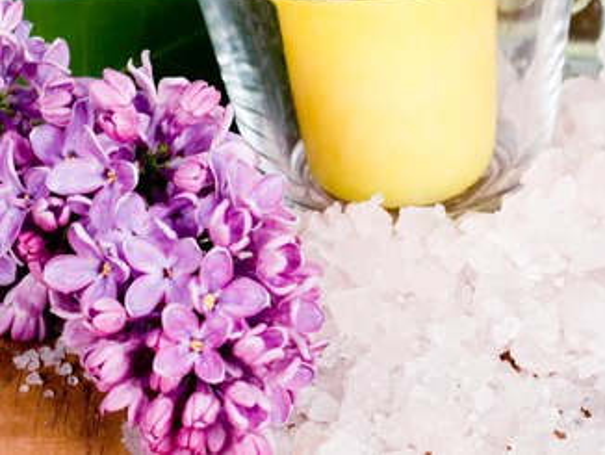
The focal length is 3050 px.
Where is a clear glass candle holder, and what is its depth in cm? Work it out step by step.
Location: (394, 41)
Edge pixels: (201, 0), (565, 34)
Size in pixels = sqrt((565 - 201)**2 + (34 - 0)**2) = 366 px
Actual size ~ 6.8 cm
Distance = focal length * actual size / size in pixels = 3050 * 6.8 / 366 = 56.7 cm
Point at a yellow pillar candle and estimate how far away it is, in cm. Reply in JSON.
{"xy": [398, 47], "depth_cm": 55.4}
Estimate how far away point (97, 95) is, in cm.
52.4
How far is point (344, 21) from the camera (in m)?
0.55
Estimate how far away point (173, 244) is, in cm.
50.9
